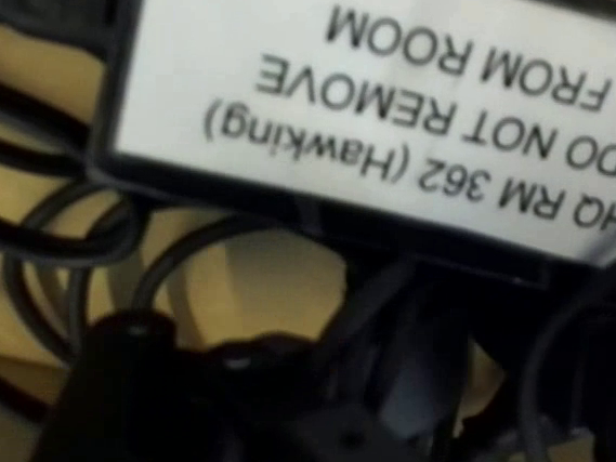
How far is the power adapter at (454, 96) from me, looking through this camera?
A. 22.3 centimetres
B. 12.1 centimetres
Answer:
B
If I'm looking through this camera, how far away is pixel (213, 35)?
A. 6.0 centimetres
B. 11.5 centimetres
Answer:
B
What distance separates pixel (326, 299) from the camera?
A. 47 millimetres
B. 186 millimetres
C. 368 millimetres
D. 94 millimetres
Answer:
B
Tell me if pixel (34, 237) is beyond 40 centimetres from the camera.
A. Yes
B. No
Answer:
B
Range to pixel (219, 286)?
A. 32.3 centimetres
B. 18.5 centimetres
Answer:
B
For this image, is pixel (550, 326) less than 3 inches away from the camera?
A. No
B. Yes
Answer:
A
